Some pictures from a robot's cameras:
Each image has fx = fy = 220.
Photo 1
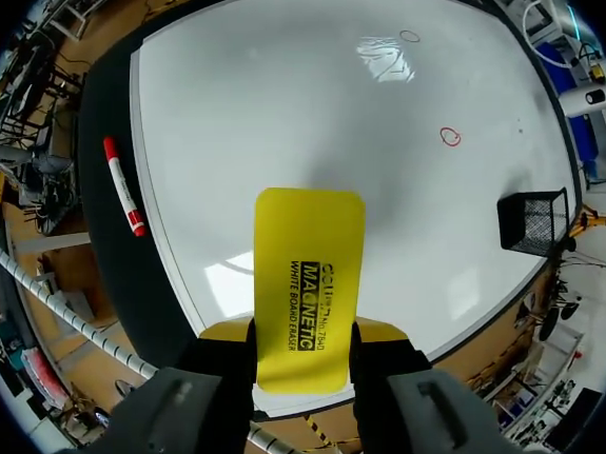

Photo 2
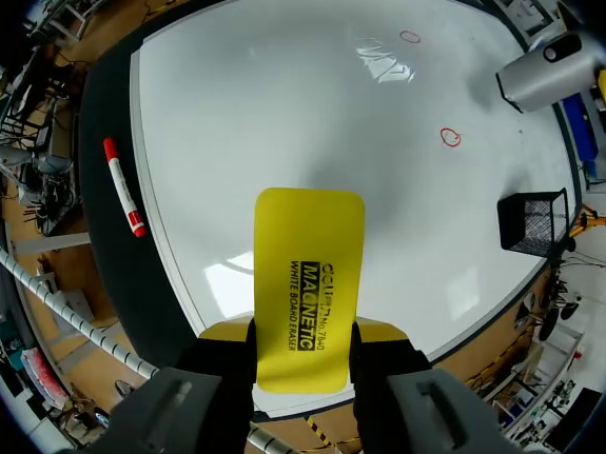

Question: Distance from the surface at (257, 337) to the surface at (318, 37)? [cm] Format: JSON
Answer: {"estimate_cm": 30.1}

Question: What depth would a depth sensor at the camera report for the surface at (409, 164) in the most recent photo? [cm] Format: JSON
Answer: {"estimate_cm": 20.8}

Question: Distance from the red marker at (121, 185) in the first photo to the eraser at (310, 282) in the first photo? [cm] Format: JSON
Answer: {"estimate_cm": 24.8}

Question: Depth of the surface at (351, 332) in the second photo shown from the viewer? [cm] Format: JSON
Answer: {"estimate_cm": 9.6}

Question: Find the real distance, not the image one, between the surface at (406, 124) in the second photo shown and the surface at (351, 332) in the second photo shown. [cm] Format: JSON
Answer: {"estimate_cm": 21.5}

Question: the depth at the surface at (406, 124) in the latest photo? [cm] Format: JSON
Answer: {"estimate_cm": 20.6}

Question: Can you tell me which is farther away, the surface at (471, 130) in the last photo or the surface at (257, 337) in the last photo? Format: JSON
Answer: {"estimate": "surface at (471, 130) in the last photo"}

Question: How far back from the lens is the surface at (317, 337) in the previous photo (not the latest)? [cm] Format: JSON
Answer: {"estimate_cm": 9.3}

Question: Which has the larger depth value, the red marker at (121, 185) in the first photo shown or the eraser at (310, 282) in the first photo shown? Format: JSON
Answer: {"estimate": "red marker"}

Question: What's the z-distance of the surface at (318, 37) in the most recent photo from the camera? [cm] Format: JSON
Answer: {"estimate_cm": 19.5}

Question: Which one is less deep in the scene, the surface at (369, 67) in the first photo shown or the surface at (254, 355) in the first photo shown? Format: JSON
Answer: {"estimate": "surface at (254, 355) in the first photo shown"}

